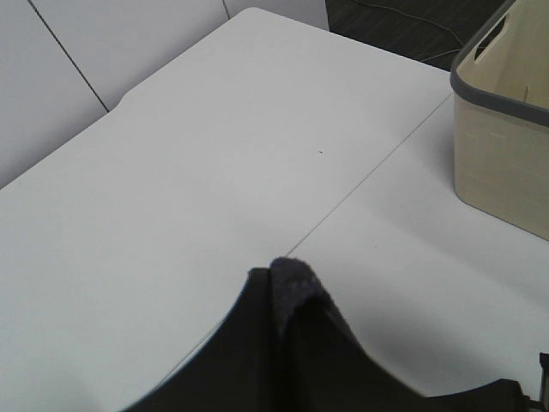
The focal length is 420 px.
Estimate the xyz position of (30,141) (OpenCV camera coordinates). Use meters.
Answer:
(-0.494, -0.094, 0.872)

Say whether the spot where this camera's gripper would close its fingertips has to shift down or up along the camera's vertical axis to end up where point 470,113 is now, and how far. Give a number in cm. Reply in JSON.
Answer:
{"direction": "up", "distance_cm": 10.9}

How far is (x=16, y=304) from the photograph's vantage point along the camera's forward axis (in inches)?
26.29

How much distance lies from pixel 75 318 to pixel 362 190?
0.46m

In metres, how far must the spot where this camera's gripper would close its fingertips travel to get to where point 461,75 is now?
0.42

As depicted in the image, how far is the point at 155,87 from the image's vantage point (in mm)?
938

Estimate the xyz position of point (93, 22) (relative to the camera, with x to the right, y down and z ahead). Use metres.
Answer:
(-0.355, -0.326, 0.847)

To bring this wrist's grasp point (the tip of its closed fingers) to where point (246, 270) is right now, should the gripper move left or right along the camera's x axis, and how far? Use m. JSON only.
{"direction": "left", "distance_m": 0.037}

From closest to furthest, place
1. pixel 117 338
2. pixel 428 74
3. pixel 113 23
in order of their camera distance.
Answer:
pixel 117 338 → pixel 428 74 → pixel 113 23

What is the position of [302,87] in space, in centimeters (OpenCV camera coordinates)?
(5.7, -19.1, 81.6)

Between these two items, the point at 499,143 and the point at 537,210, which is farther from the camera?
the point at 537,210

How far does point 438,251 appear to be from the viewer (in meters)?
0.55

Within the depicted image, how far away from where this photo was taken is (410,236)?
57.1 cm

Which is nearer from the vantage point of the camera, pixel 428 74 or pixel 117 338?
pixel 117 338

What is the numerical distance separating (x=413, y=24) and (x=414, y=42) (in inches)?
5.66

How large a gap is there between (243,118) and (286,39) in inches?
9.57

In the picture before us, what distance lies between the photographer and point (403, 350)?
48.6 cm

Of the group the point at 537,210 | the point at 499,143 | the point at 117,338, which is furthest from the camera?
the point at 117,338

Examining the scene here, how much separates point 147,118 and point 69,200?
223 millimetres

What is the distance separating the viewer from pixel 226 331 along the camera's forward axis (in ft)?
0.27

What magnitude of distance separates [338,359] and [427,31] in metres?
2.17

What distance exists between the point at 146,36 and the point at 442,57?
1.37 meters

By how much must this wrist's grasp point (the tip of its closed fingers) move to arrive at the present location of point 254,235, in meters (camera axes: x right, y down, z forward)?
(-0.028, 0.041, 0.514)

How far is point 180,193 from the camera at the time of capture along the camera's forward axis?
72.5 cm

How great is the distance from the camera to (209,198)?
0.70m

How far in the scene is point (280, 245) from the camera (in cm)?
61.2

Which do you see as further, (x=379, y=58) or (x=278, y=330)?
(x=379, y=58)
